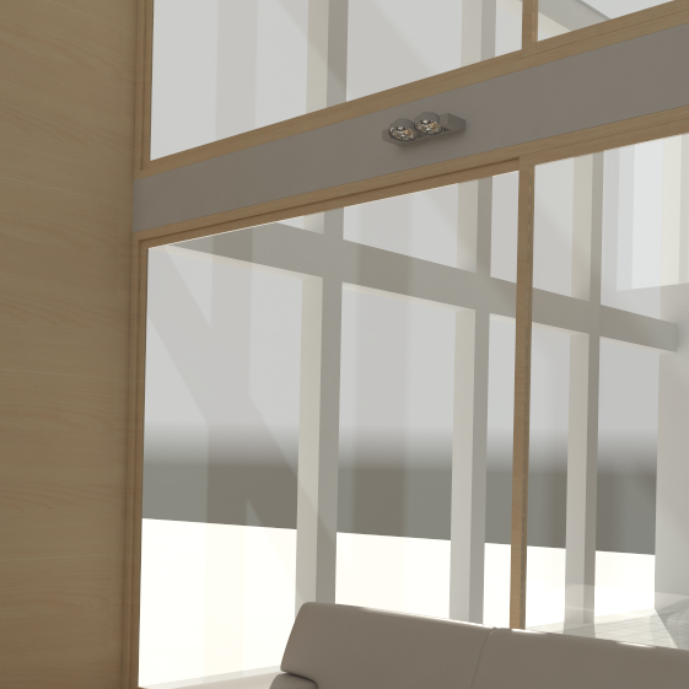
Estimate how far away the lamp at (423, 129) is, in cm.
470.1
